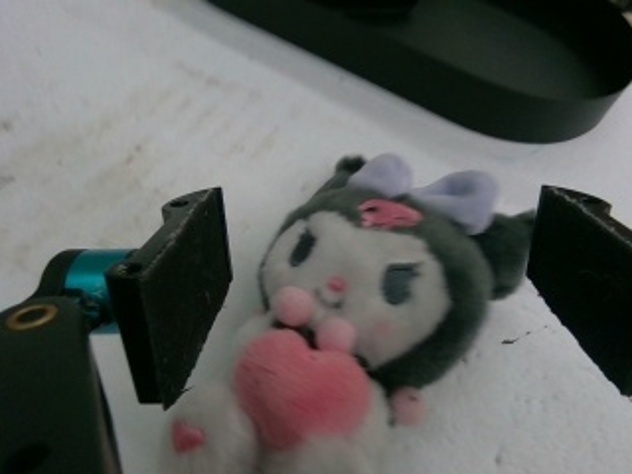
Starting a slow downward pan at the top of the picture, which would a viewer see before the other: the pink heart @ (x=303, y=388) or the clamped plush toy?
The clamped plush toy.
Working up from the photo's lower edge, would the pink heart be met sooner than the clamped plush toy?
Yes.
